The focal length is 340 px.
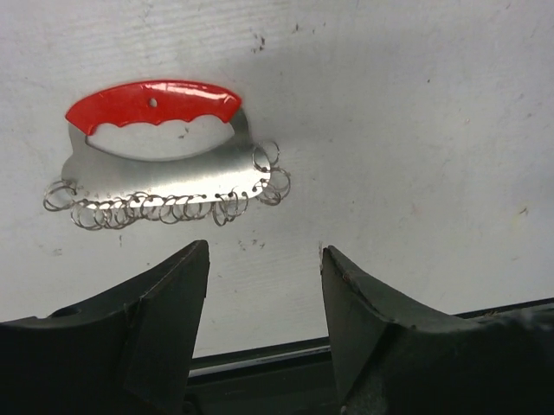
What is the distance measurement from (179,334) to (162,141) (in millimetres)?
172

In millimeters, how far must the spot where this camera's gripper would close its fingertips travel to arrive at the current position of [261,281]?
160

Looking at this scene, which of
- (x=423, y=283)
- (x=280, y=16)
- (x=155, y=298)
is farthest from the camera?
(x=423, y=283)

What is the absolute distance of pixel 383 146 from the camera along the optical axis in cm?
26.0

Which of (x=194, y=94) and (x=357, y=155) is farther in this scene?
(x=357, y=155)

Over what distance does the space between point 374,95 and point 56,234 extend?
0.27 meters

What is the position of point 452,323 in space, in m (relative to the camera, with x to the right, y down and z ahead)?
(0.037, 0.023, 0.070)

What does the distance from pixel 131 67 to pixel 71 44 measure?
3.8cm

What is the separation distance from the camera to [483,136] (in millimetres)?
263

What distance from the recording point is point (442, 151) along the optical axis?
266 millimetres

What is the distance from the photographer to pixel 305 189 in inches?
10.62

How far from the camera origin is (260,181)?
0.26 meters

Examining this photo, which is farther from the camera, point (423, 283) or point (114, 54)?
point (423, 283)

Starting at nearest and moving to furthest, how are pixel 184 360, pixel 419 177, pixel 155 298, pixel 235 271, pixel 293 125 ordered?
pixel 155 298 → pixel 184 360 → pixel 293 125 → pixel 419 177 → pixel 235 271

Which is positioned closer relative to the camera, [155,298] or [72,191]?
[155,298]

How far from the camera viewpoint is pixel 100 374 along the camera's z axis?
0.06 m

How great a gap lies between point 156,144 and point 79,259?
121 millimetres

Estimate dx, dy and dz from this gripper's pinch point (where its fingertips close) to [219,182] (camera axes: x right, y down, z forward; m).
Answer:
(-0.038, -0.039, 0.112)

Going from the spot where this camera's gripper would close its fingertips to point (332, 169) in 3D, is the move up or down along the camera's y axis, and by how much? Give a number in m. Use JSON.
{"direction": "up", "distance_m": 0.049}

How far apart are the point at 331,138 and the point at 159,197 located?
0.453ft

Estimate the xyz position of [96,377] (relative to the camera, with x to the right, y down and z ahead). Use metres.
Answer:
(-0.032, 0.030, 0.061)

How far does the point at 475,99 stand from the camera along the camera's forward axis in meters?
0.25

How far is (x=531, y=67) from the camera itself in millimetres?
244

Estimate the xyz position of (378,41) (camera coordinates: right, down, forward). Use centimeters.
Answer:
(7.0, -11.5, 23.0)

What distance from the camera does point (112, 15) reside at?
0.21 m

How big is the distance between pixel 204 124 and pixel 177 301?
16.5 cm

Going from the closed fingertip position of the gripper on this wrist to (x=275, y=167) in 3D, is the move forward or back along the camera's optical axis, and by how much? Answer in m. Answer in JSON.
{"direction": "forward", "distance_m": 0.111}
